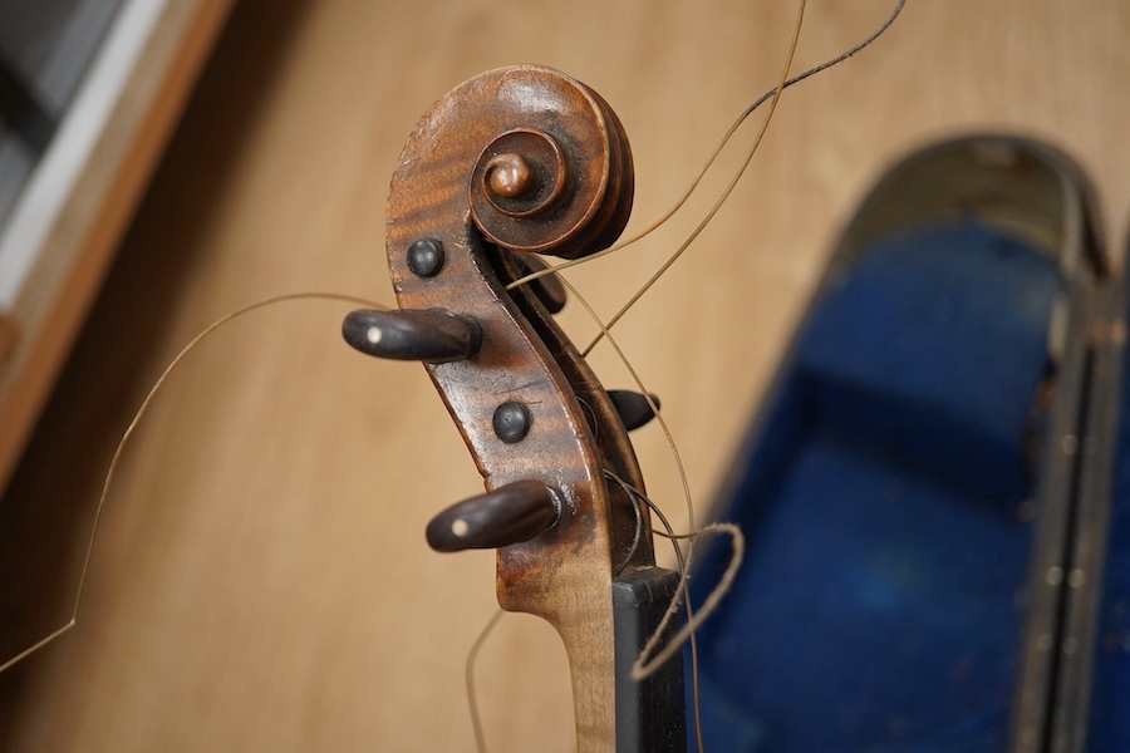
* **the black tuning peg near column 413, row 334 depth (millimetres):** 274
